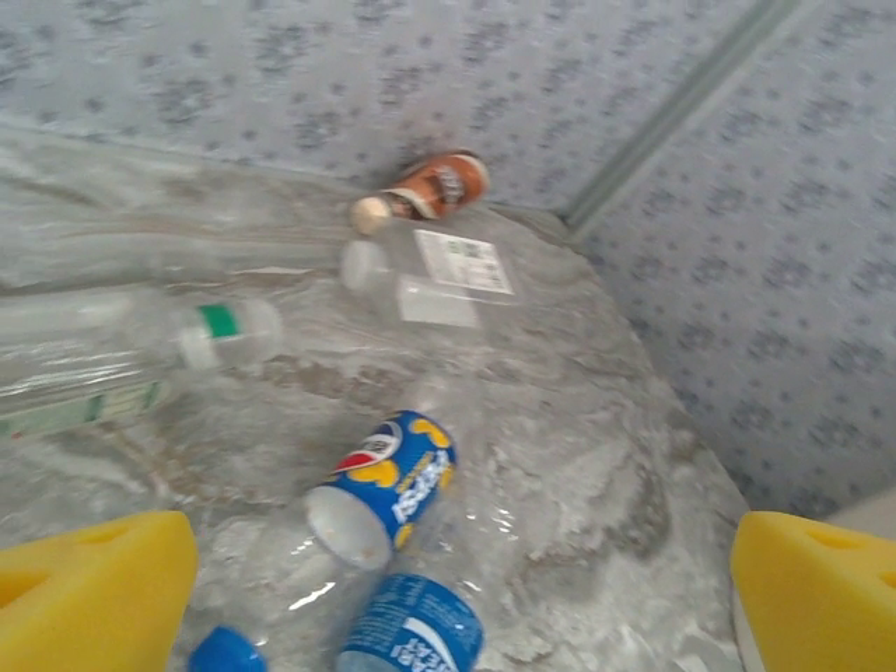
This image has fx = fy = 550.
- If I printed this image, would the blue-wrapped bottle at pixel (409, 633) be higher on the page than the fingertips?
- no
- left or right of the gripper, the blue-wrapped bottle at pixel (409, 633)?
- left
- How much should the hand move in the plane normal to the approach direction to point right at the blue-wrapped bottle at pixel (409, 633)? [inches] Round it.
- 1 in to the left, then 6 in down
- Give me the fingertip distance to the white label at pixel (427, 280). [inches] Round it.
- about 14 in
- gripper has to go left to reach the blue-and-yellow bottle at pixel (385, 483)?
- yes
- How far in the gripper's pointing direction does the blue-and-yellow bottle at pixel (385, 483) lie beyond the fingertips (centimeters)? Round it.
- about 16 cm
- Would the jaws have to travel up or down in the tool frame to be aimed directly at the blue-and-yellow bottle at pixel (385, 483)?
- down
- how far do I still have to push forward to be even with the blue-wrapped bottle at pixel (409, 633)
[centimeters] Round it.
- about 10 cm
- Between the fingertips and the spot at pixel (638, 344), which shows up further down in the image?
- the fingertips
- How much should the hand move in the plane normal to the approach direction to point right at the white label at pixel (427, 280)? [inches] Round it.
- 1 in to the left, then 3 in down
